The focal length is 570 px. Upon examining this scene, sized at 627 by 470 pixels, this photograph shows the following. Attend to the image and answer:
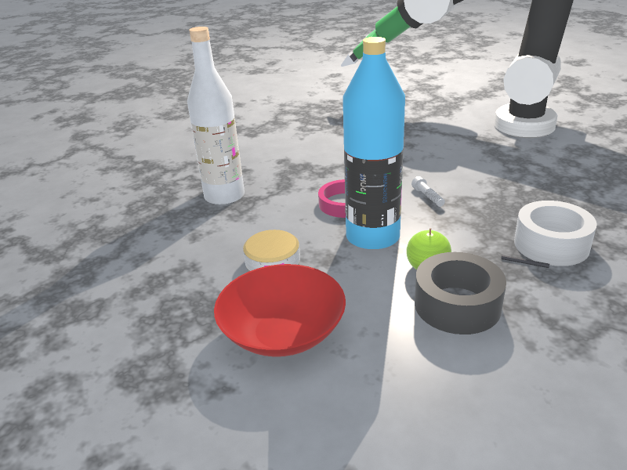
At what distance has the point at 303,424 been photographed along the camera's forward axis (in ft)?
2.06

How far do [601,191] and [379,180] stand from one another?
0.45 meters

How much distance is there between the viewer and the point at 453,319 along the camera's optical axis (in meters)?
0.72

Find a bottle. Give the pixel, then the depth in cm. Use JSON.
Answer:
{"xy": [373, 150], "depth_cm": 80.8}

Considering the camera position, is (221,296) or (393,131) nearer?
(221,296)

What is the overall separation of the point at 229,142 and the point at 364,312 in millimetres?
403

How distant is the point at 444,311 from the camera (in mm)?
720

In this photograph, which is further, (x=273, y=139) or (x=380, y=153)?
(x=273, y=139)

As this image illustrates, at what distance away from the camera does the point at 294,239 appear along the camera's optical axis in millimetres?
872

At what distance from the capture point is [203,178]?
1.03m

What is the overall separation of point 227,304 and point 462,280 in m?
0.33

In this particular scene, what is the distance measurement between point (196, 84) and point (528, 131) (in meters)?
0.70

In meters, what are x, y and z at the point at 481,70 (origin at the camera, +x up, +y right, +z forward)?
(0.464, 0.472, 1.609)

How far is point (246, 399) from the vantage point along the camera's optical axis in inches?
25.98

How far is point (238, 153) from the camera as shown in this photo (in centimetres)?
102.6

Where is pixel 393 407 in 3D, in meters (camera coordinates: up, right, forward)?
(-0.193, 0.090, 0.640)

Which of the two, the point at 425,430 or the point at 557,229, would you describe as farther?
the point at 557,229

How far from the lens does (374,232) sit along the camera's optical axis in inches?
34.76
